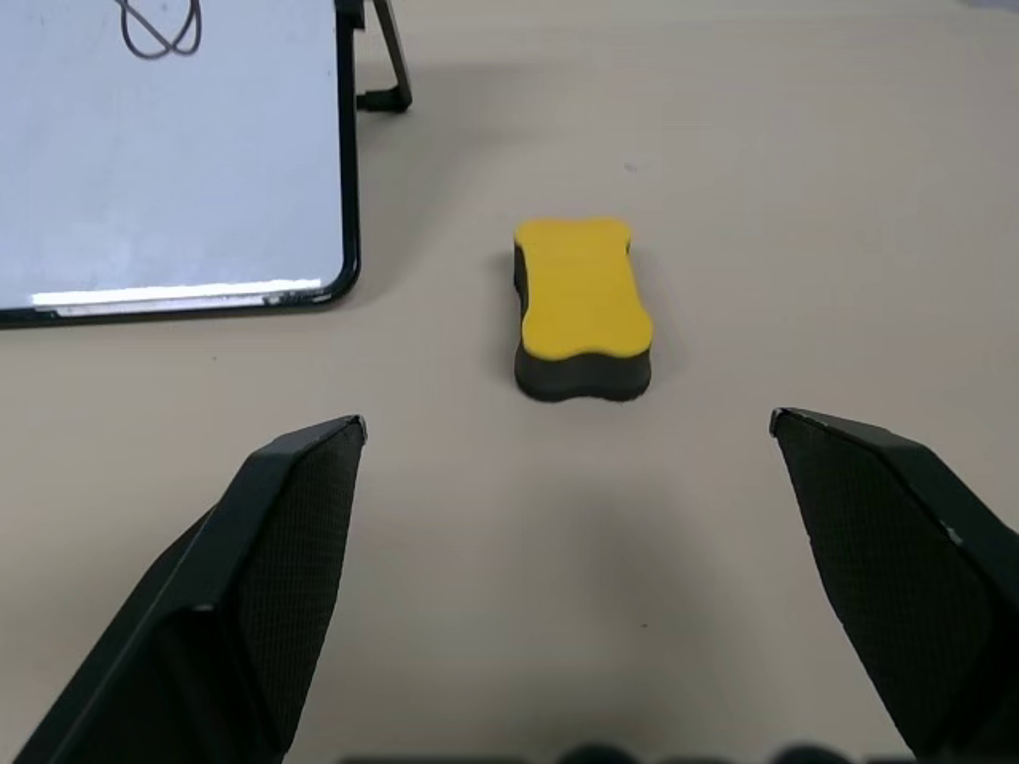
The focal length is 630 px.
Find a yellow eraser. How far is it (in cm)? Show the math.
Pixel: (585, 322)
Edge pixels: (521, 310), (644, 308)
Apparent size = √((644 - 521)² + (310 - 308)²) = 123 px
Real size ≈ 3.6 cm
Distance from the camera = focal length · real size / apparent size = 630 · 3.6 / 123 = 18.4 cm
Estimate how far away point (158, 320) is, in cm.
21.5
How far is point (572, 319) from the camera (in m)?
0.182
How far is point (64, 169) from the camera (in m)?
0.210
